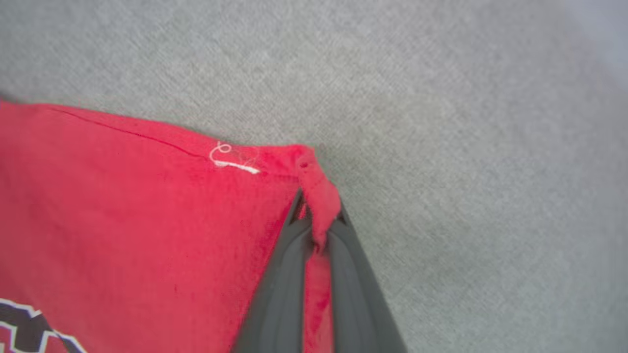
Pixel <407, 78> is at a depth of 0.15 m.
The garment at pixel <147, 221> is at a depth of 0.13 m.
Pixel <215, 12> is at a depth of 0.14 m.
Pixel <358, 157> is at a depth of 0.14 m.
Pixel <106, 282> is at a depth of 0.13 m.
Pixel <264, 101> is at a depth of 0.14 m.
